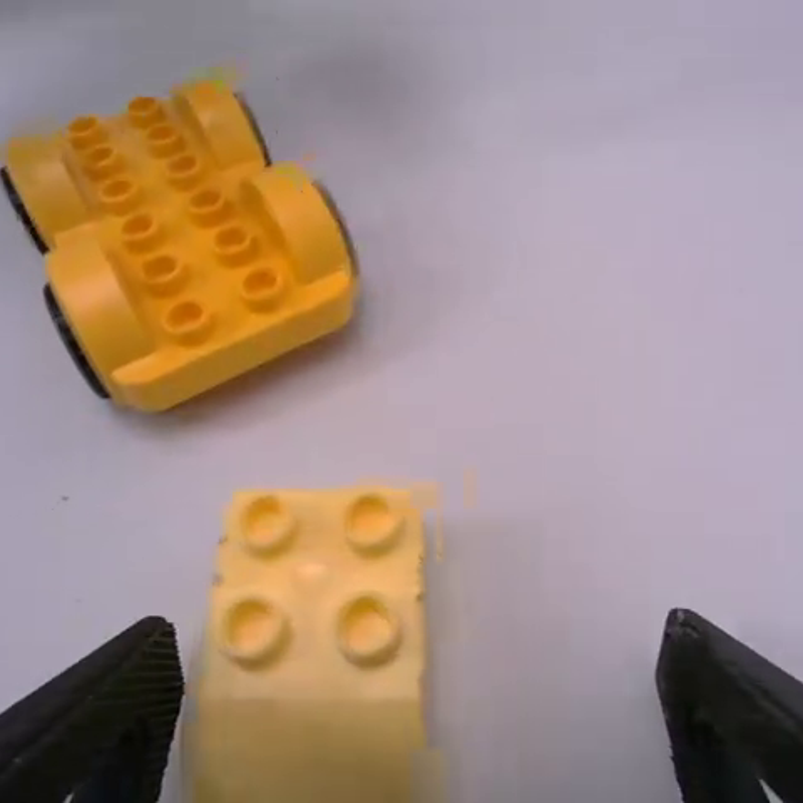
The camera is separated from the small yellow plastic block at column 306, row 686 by 9 centimeters.
